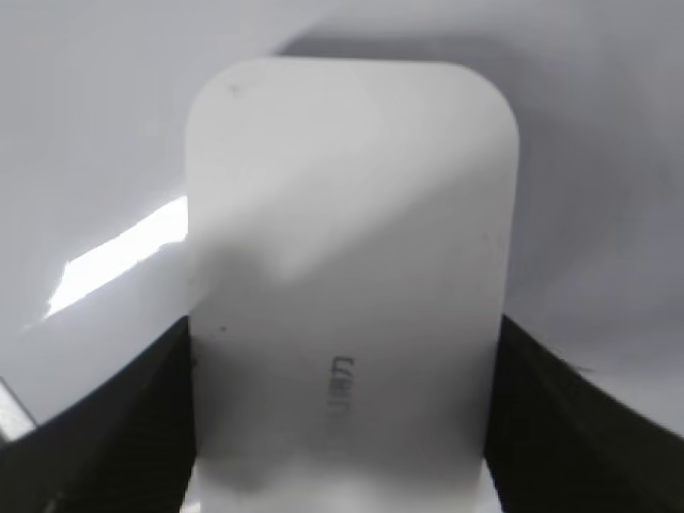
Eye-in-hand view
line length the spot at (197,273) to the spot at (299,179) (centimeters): 2.8
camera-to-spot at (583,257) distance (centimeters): 14.0
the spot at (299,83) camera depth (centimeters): 9.8
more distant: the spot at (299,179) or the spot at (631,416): spot at (299,179)
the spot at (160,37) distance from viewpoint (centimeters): 13.9
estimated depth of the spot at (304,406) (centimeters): 10.8
